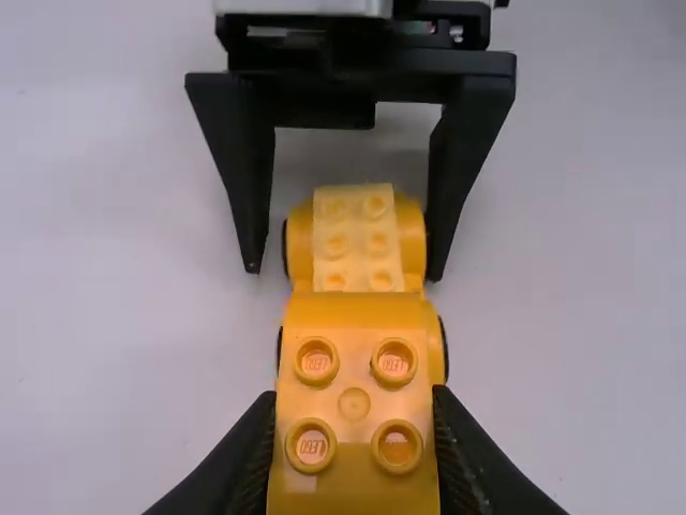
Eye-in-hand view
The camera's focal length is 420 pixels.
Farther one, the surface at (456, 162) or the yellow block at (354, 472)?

The surface at (456, 162).

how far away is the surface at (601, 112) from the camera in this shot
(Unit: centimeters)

23.8 cm.

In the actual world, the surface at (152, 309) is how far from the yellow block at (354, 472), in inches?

5.6 in.

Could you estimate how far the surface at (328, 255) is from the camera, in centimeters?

15.0 cm.

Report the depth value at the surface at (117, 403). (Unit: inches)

6.5 in.

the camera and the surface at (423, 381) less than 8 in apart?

Yes.

